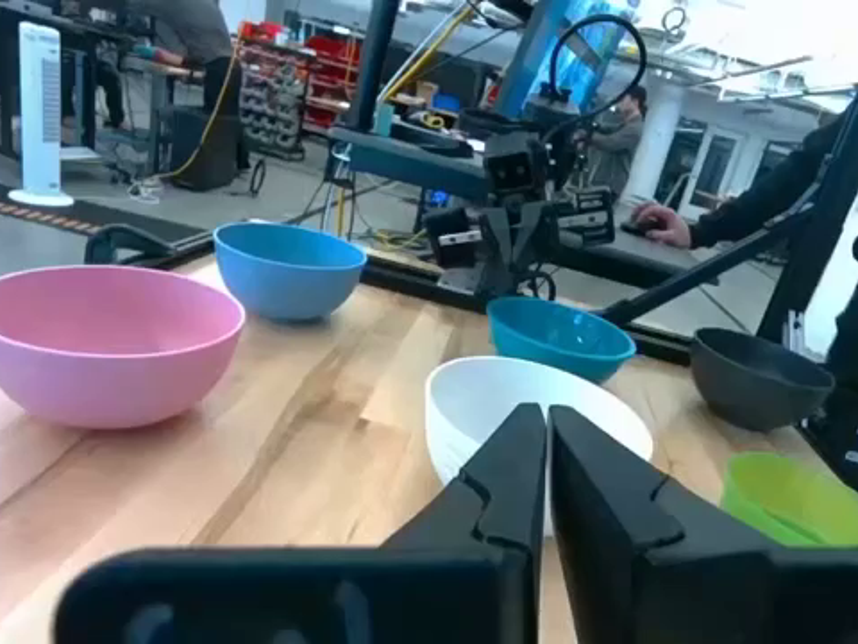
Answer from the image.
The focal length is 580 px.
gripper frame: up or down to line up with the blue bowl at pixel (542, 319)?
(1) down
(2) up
(1) down

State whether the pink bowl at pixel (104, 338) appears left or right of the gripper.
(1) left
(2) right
(1) left

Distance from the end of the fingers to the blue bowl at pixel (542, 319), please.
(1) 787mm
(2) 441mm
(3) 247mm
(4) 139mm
(2) 441mm

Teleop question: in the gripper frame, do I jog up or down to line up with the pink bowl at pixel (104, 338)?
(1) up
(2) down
(2) down

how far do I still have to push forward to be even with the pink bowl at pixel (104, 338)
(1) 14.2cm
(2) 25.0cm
(2) 25.0cm

